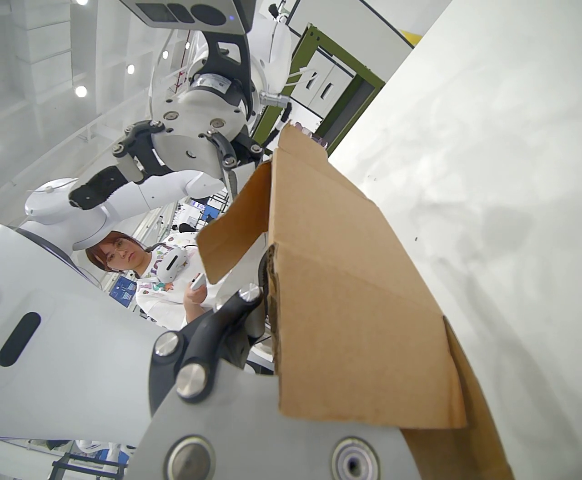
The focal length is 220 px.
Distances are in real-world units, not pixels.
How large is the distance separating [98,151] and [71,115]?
96.0 cm

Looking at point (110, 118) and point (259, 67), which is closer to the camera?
point (259, 67)

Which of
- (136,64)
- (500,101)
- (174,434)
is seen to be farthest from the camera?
(136,64)

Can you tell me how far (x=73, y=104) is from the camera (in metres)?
3.836

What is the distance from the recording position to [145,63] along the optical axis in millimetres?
4919

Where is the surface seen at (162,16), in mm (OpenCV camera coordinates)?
(-66, -117, 108)

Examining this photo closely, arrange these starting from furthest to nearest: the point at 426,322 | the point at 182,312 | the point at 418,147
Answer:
1. the point at 182,312
2. the point at 418,147
3. the point at 426,322

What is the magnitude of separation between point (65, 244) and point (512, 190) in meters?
0.657

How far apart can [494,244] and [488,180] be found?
69mm

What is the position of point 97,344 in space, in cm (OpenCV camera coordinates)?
(-29.7, 18.1, 32.5)

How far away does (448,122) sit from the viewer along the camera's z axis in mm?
273

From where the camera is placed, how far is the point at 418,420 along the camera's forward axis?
0.183 ft

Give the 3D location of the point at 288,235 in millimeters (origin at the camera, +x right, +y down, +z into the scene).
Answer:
(1, 1, 69)

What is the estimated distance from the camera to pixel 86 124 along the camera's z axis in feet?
13.862

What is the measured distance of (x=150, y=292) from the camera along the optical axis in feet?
2.943

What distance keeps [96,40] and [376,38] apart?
205.23 inches

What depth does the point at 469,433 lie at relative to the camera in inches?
2.38

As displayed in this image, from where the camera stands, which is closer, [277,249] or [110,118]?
[277,249]

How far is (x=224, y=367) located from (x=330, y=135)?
3.660 ft

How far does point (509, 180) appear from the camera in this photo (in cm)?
18.6

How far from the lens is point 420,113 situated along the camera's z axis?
1.068 feet

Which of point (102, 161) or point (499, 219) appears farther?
point (499, 219)

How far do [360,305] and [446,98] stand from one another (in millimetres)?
370
